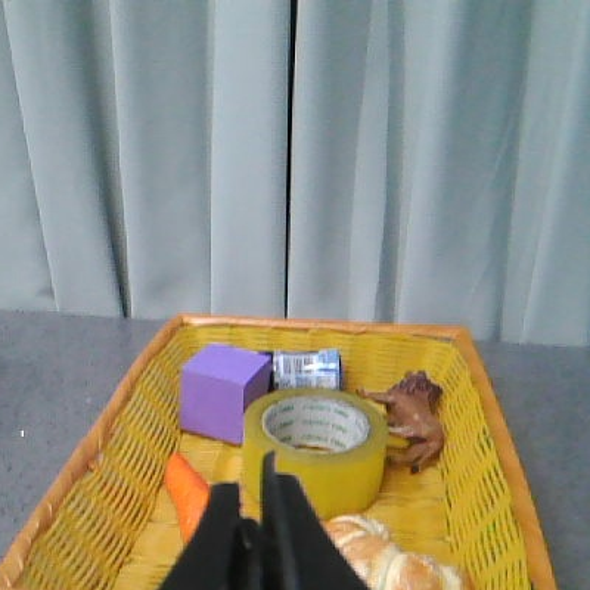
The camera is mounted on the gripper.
Prompt: From where the fingers are now, what move reaches the yellow basket seen at (92, 553)? Give all three directions. A rough figure will do.
Response: Left by 4 in; down by 8 in; forward by 11 in

Prompt: So how far away from us is the orange carrot in this picture? A rough figure will do.
Response: Around 20 in

Prompt: What's the horizontal offset of the orange carrot from the tool tip in this view? A rough figure will do.
Response: Left by 2 in

